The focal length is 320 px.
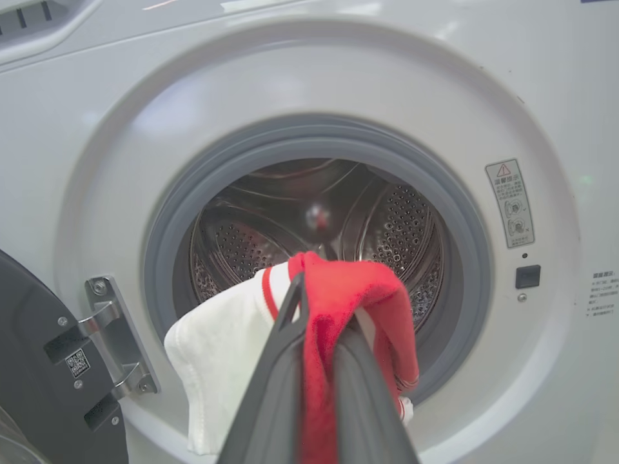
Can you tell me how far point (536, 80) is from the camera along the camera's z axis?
0.215 metres

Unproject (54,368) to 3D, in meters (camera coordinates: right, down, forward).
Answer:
(-0.207, 0.110, 0.244)

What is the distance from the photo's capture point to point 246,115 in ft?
0.806

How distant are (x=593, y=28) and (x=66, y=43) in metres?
0.361

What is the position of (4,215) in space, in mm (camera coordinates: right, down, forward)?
(-255, -14, 255)

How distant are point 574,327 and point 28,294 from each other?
0.468 meters

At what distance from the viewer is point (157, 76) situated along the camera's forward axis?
9.11 inches

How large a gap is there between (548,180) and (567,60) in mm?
83

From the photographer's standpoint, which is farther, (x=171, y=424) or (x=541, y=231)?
(x=171, y=424)

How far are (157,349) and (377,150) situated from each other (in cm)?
29.3

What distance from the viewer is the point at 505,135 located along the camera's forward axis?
23.3 centimetres

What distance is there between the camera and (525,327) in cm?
28.2

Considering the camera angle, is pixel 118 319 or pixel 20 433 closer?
pixel 20 433

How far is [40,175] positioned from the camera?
0.252 meters

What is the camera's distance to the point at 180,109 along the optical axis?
9.63 inches

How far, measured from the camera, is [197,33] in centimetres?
22.1

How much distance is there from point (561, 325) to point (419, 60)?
0.262m

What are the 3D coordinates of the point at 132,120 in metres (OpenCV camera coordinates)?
(-0.137, -0.086, 0.245)

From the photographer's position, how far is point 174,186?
27.6 centimetres

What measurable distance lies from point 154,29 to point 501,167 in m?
0.273
